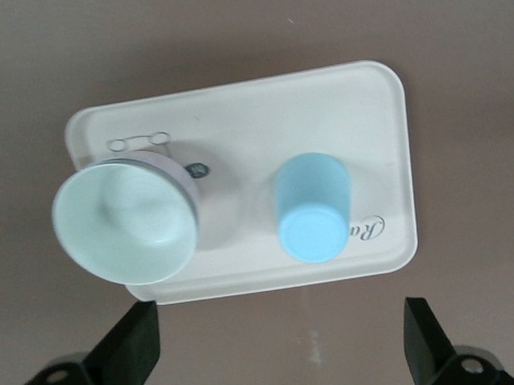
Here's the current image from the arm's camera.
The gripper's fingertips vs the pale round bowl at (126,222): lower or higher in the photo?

In the photo, the gripper's fingertips appear lower than the pale round bowl at (126,222).

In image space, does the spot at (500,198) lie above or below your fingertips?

In the picture, the spot at (500,198) is above the fingertips.

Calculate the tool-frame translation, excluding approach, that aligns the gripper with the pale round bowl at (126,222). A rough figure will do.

Shift 17 centimetres to the left and 3 centimetres down.

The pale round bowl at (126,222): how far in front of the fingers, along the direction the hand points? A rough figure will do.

23 centimetres more.

